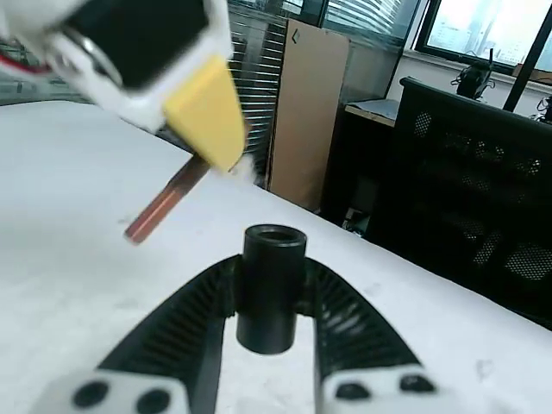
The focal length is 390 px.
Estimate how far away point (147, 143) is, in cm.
58.5
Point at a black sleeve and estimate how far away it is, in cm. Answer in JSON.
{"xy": [272, 297], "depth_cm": 11.7}
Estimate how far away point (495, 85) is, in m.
1.54
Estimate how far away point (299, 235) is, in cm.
12.1
